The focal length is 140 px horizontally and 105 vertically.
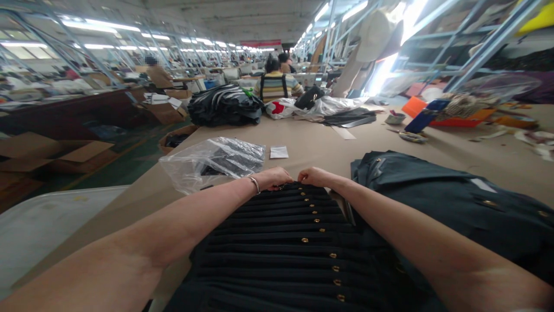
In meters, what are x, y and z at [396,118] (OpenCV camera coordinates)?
(0.674, -0.298, 0.776)

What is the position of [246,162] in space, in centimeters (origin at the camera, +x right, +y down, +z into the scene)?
(-10.3, 2.1, 44.1)

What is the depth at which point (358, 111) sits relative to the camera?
908 mm

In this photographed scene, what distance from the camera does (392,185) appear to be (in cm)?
34.2

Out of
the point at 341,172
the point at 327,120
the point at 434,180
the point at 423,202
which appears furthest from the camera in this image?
the point at 327,120

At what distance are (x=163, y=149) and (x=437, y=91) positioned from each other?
5.707 feet

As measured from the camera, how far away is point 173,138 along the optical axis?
111.1 cm

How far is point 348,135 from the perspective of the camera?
70.2 cm

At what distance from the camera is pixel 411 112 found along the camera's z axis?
36.26 inches

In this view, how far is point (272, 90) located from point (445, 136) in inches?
55.54

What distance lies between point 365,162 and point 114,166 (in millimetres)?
3035

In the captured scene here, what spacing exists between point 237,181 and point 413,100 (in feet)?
4.12

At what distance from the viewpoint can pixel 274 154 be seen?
1.906 feet

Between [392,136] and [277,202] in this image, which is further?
[392,136]

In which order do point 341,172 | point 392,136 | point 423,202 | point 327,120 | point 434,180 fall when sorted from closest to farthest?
point 423,202 < point 434,180 < point 341,172 < point 392,136 < point 327,120

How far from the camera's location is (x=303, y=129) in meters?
0.77

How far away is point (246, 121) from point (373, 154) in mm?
689

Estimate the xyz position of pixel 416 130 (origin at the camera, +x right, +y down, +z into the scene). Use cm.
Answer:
(71.3, -18.7, 70.1)

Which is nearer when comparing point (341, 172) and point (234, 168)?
point (234, 168)

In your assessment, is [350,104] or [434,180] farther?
[350,104]

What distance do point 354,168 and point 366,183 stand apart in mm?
123

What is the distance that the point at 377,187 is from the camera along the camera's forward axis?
1.138 feet

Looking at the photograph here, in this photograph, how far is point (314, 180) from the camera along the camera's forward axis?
34.5 cm
